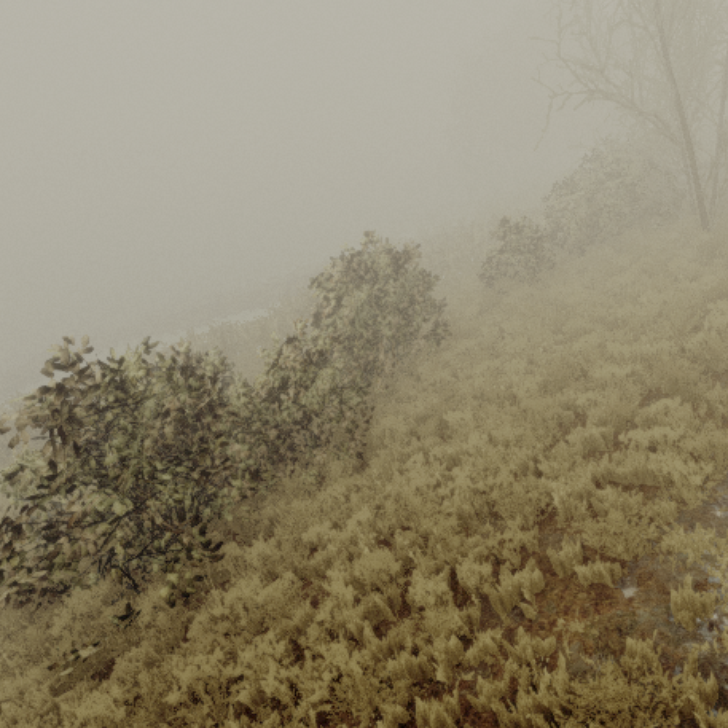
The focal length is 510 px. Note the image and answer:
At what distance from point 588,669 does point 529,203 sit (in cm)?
3317

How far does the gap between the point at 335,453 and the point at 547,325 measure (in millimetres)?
6223

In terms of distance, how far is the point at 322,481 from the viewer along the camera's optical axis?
916 cm

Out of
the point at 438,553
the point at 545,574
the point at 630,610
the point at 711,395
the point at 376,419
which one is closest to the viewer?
the point at 630,610

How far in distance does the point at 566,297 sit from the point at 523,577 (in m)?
9.50

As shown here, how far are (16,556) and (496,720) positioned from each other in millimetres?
5590

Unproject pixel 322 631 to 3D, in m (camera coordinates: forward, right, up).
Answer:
(5.78, -0.43, -2.96)

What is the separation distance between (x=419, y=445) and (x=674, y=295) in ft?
19.3

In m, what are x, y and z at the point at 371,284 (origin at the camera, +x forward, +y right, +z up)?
(11.47, 0.22, 1.81)

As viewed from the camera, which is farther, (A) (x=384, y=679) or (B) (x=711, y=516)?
(B) (x=711, y=516)

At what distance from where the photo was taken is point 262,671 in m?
5.04

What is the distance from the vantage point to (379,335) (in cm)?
1208

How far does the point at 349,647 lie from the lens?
5328 mm

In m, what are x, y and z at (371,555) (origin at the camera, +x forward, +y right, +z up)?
(6.21, 0.12, -2.30)

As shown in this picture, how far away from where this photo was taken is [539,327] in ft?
39.0

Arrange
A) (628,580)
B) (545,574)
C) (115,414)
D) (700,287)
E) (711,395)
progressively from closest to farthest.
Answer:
(628,580) → (545,574) → (711,395) → (115,414) → (700,287)

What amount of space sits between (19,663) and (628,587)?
7.86 metres

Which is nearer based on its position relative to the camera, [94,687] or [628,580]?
[628,580]

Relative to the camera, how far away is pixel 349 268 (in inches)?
473

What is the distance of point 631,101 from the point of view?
12.9 meters

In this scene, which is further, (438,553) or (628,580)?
(438,553)

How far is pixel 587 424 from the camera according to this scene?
713 centimetres

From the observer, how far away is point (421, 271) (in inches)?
507
